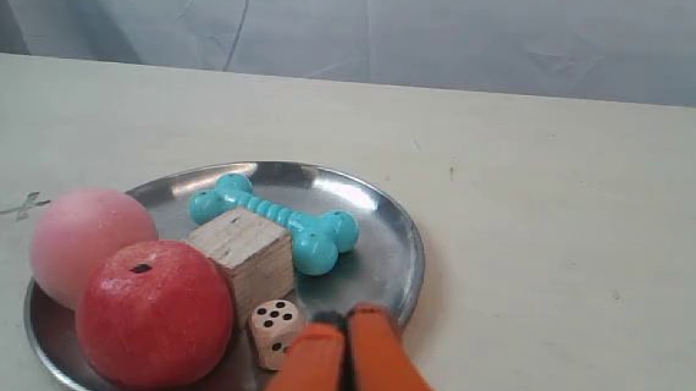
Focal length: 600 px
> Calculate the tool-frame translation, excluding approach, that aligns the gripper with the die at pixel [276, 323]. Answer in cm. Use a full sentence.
Aligning the claw with the die at pixel [276, 323] in the gripper's own frame takes 3.9 centimetres left and 11.2 centimetres down.
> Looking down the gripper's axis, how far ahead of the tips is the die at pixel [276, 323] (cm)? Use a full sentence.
Along the tool axis, the die at pixel [276, 323] sits beyond the tool tip by 19.1 centimetres.
